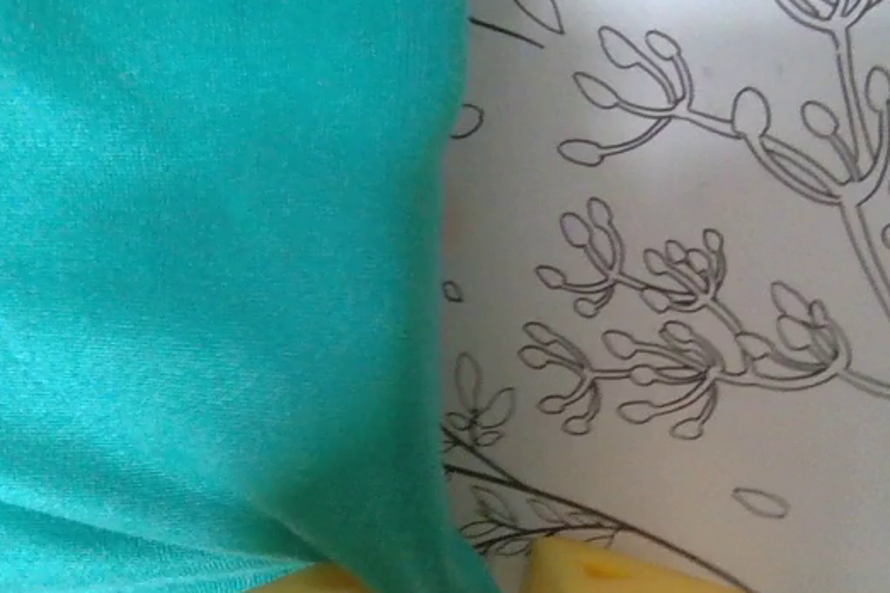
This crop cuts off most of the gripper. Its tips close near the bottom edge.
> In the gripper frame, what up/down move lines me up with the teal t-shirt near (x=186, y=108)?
2.4in up
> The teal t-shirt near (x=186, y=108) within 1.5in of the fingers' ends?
no
